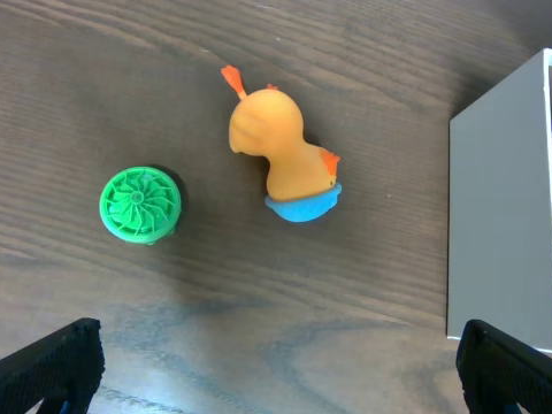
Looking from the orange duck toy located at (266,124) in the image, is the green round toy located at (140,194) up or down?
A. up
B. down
B
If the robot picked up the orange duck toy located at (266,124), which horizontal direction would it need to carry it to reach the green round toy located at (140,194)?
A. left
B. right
A
